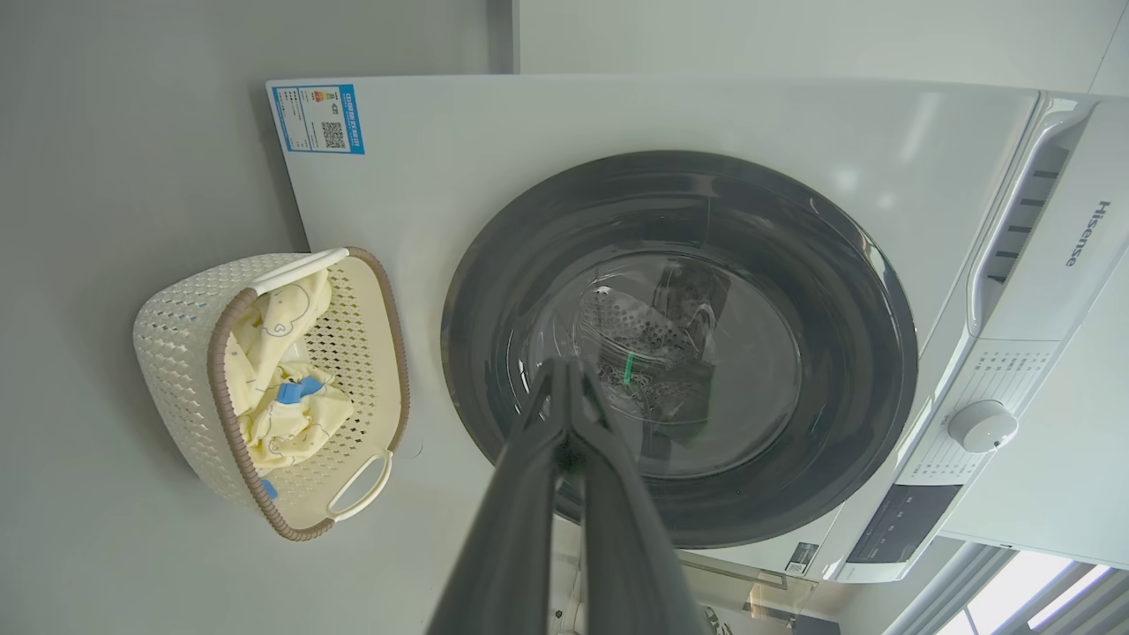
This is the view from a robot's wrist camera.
In camera coordinates, the basket at (190, 316) has a depth of 34.6 cm.
Comparing how far the blue-edged sticker at (319, 117) and the washing machine at (813, 254) are from the camera, the nearer is the washing machine.
For the blue-edged sticker at (319, 117), the width is 6.5 cm.
